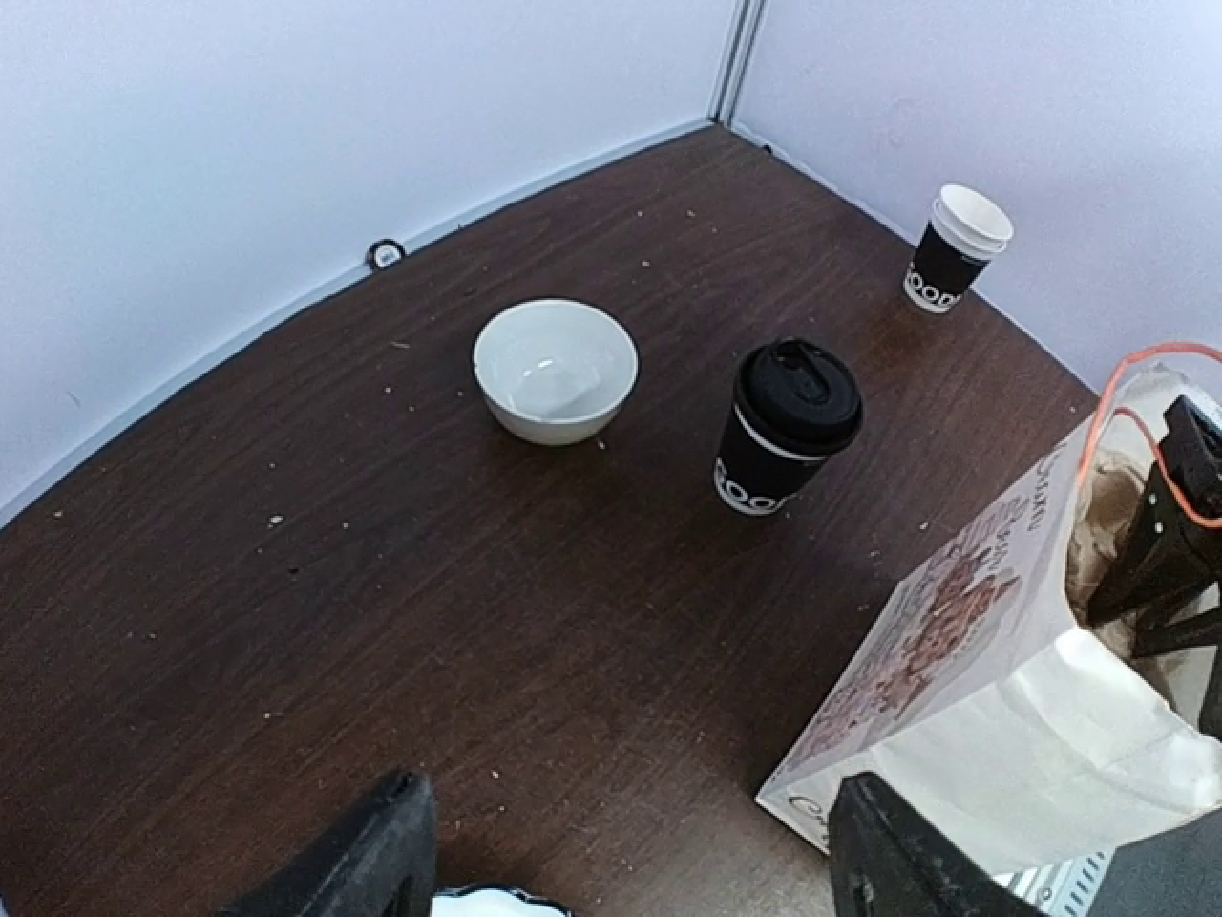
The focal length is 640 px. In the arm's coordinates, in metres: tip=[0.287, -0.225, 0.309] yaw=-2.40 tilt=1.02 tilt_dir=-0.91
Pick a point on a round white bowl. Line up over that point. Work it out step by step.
Round white bowl: pixel (558, 363)
Spot straight below the gripper: (566, 843)
Offset right in the picture ~ -0.025 m
Offset up in the picture ~ 0.340 m
Picture right, in the arm's axes = (cos(yaw), sin(yaw)) = (cos(-2.40), sin(-2.40)) = (-0.737, -0.675)
Picture up, in the arm's axes = (-sin(yaw), cos(yaw)) = (0.675, -0.737)
Move = offset right * picture right + offset up * picture up = -0.025 * (-0.737, -0.675) + 0.340 * (0.675, -0.737) = (0.248, -0.234) m
Target = tip + move = (0.287, -0.225) + (0.248, -0.234) = (0.535, -0.459) m
Distance to move = sqrt(0.248**2 + (-0.234)**2) = 0.341 m
Lined up before the move (within 0.02 m)? 0.341 >= 0.02, so no
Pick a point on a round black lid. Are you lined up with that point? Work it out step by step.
Round black lid: pixel (799, 390)
Spot straight below the gripper: (566, 843)
Offset right in the picture ~ 0.126 m
Offset up in the picture ~ 0.253 m
Picture right, in the arm's axes = (cos(yaw), sin(yaw)) = (cos(-2.40), sin(-2.40)) = (-0.737, -0.675)
Picture up, in the arm's axes = (-sin(yaw), cos(yaw)) = (0.675, -0.737)
Move = offset right * picture right + offset up * picture up = 0.126 * (-0.737, -0.675) + 0.253 * (0.675, -0.737) = (0.078, -0.272) m
Target = tip + move = (0.287, -0.225) + (0.078, -0.272) = (0.365, -0.497) m
Distance to move = sqrt(0.078**2 + (-0.272)**2) = 0.283 m
Lined up (within 0.02 m)? 0.283 >= 0.02, so no
